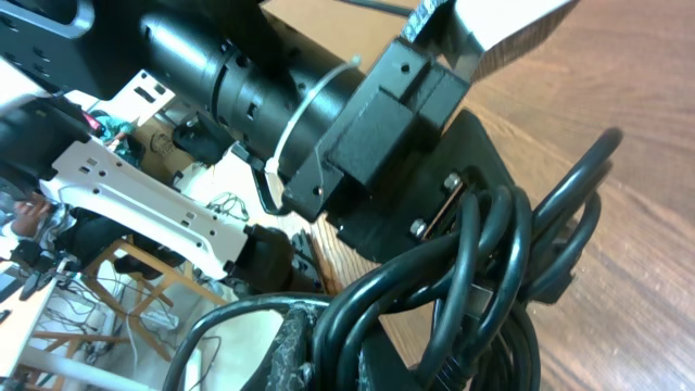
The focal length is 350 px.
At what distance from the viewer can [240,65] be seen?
13.8cm

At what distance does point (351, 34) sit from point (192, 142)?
3.111 metres

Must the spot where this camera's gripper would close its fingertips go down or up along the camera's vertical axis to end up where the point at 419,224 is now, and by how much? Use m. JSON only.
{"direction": "up", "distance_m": 0.024}

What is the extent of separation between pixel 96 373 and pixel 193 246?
5.402 ft

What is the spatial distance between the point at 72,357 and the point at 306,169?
2.929 metres

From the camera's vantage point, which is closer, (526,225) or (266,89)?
(526,225)

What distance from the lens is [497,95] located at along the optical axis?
583 millimetres

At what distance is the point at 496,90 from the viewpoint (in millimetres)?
593

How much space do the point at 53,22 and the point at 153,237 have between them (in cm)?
27.5

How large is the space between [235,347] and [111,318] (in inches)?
60.21

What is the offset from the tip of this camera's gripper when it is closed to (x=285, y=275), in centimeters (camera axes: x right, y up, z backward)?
(-7.1, -6.3, -32.9)

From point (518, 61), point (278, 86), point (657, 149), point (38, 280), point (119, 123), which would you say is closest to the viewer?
point (278, 86)

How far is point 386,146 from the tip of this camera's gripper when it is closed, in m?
0.052

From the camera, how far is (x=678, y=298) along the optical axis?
0.975 feet

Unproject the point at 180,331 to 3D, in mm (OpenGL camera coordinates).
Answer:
(-978, -825, -2089)

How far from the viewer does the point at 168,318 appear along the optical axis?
212.2cm

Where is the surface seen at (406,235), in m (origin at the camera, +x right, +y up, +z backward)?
(0.022, -0.015, -0.128)

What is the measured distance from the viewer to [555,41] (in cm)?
58.7

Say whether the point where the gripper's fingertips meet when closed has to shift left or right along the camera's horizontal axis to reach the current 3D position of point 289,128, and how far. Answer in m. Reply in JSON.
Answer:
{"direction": "left", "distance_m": 0.021}

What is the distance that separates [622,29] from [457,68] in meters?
0.548

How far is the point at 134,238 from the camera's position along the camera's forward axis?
182.7 centimetres

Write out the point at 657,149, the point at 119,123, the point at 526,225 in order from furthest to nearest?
the point at 119,123
the point at 657,149
the point at 526,225

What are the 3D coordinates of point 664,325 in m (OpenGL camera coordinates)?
(0.266, -0.110, -0.291)

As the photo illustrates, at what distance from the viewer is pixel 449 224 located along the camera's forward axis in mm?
133

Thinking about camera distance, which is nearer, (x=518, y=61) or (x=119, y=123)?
(x=518, y=61)

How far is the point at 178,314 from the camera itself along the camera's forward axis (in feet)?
7.324

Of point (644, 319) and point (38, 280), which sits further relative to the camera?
point (38, 280)
